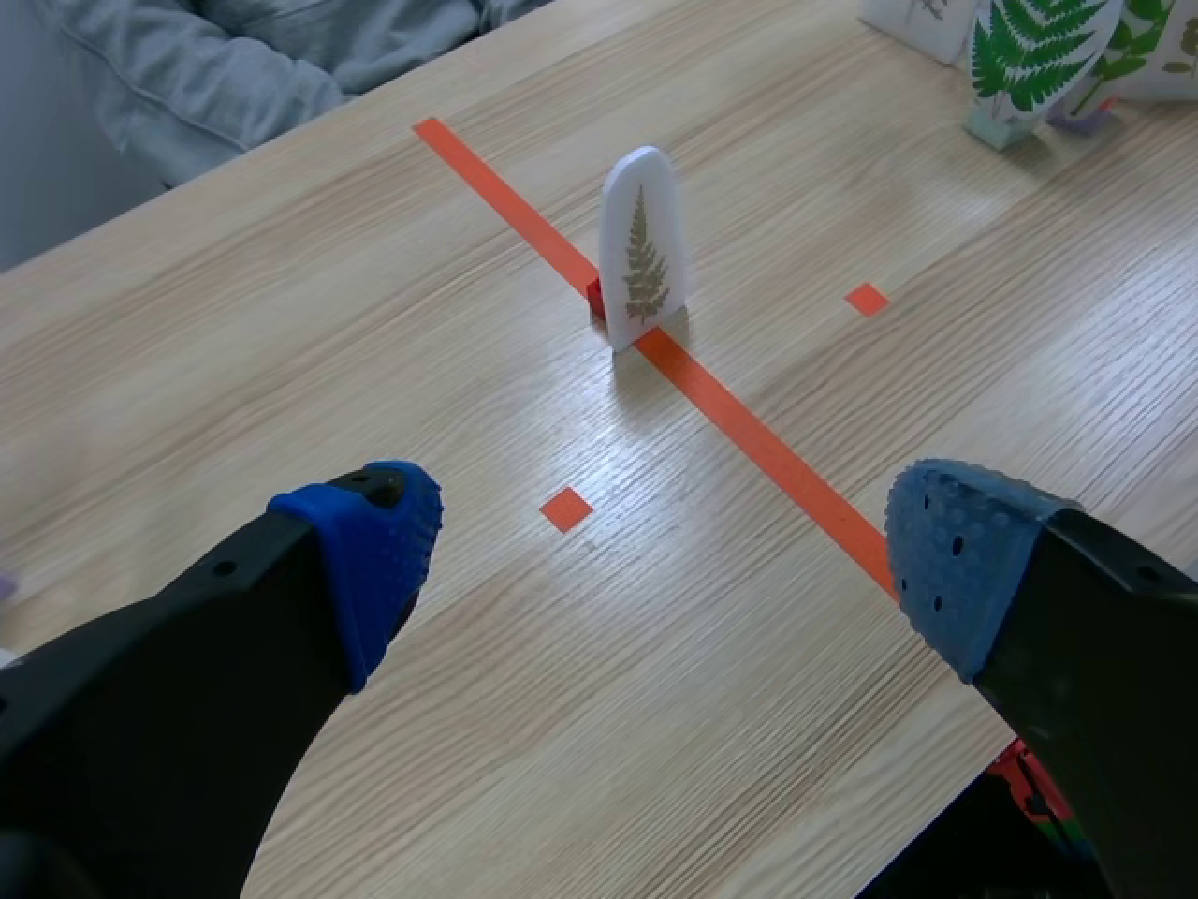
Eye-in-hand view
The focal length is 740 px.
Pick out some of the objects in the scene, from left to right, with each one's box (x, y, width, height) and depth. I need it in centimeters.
gray fabric clothing: [30, 0, 518, 185], 69.2 cm
orange tape strip: [416, 120, 479, 477], 36.7 cm
orange square sticker: [541, 487, 52, 47], 37.7 cm
white fern card: [599, 146, 86, 206], 38.0 cm
orange square sticker: [846, 283, 43, 34], 43.1 cm
green fern card: [970, 0, 153, 122], 44.2 cm
red plastic object: [988, 740, 86, 84], 30.7 cm

